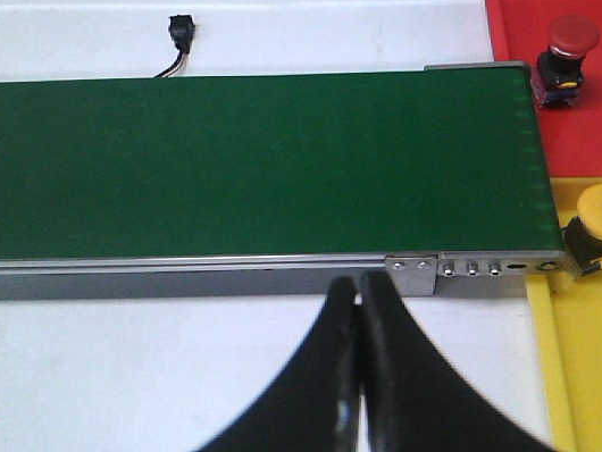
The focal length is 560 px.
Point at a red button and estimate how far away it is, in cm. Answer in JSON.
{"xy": [571, 32], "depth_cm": 42.3}
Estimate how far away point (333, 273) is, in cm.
36.5
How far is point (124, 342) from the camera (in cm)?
39.5
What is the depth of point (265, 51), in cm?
53.6
